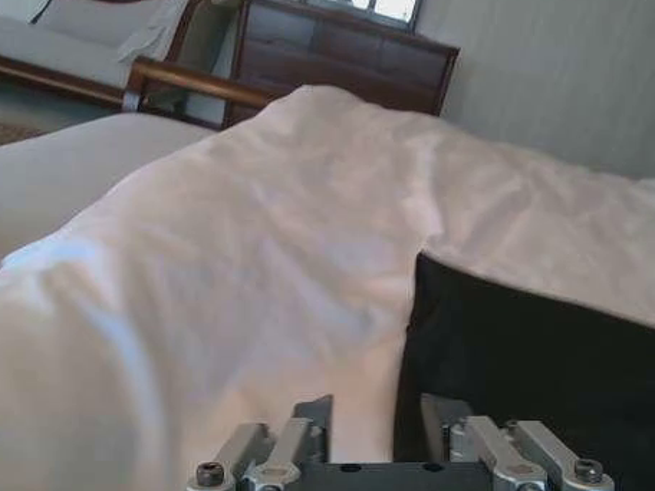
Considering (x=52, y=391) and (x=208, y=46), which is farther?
(x=208, y=46)

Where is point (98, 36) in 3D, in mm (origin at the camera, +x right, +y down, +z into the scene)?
(-1317, -1200, 3396)

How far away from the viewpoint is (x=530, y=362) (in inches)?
14.44

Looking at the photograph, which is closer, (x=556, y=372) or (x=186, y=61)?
(x=556, y=372)

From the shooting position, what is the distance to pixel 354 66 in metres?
3.058

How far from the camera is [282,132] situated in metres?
0.786

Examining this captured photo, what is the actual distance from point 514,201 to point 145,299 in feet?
2.100

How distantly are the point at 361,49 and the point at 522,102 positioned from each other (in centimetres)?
114.3

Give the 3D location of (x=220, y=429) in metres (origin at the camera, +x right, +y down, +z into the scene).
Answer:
(-0.049, 0.084, 0.255)

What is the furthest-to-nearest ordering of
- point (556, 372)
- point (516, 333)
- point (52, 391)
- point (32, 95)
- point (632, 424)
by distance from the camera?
point (32, 95) → point (516, 333) → point (556, 372) → point (632, 424) → point (52, 391)

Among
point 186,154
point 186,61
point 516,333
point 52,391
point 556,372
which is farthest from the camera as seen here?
point 186,61

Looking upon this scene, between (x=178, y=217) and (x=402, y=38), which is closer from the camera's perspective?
(x=178, y=217)

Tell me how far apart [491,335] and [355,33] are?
2861mm

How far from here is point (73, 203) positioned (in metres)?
0.888

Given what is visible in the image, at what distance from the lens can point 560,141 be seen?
356.7 cm

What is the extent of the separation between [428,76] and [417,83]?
0.228ft

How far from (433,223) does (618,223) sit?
0.457 metres

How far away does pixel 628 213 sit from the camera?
3.281 feet

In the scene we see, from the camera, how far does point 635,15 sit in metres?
3.312

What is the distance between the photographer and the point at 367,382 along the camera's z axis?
1.080 ft

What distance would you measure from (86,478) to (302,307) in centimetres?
18.2

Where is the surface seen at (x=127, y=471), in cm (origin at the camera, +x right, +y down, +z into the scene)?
(-7.6, 8.5, 21.1)

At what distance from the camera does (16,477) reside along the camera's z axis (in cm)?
18.3
